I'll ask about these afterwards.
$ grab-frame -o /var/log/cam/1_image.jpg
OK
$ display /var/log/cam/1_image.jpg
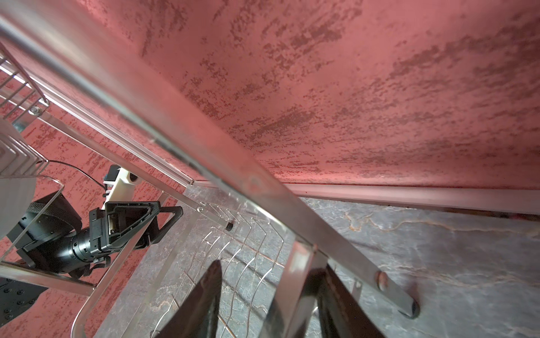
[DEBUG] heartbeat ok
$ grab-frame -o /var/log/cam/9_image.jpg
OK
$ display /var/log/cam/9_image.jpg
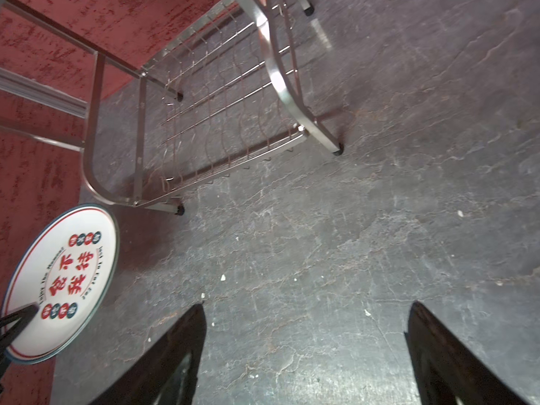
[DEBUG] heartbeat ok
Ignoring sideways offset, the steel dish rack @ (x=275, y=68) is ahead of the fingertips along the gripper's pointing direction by 16.7 centimetres.
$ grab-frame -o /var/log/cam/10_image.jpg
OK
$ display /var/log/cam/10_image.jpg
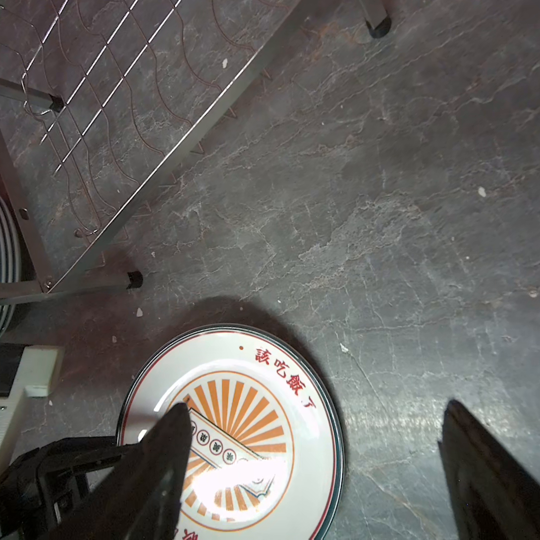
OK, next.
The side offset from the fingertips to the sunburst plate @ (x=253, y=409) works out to 5.0 centimetres left.
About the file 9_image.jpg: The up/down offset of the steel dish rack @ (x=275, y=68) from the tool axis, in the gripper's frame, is 7.4 centimetres up.
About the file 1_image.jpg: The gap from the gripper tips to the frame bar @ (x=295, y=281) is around 1.9 centimetres.
